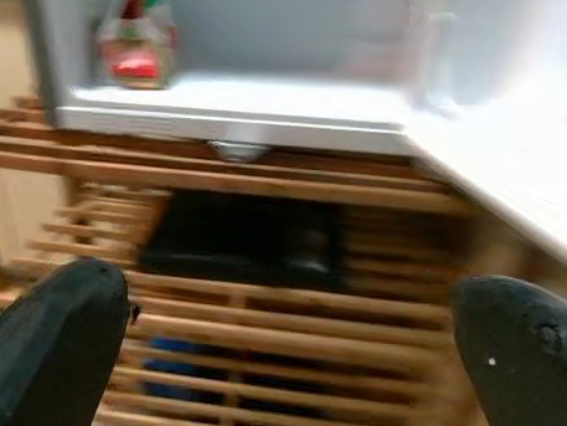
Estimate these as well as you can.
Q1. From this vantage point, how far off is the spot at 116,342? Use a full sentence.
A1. Along the camera's viewing axis, the spot at 116,342 is 9.3 cm out.

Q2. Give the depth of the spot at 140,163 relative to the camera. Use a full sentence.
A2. The distance between the lens and the spot at 140,163 is 42.8 cm.

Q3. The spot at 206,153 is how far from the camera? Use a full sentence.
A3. The distance from the camera to the spot at 206,153 is 46.6 cm.

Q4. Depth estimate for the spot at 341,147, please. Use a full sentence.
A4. The distance between the lens and the spot at 341,147 is 44.7 cm.

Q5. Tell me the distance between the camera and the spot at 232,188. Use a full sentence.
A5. The distance from the camera to the spot at 232,188 is 40.4 cm.

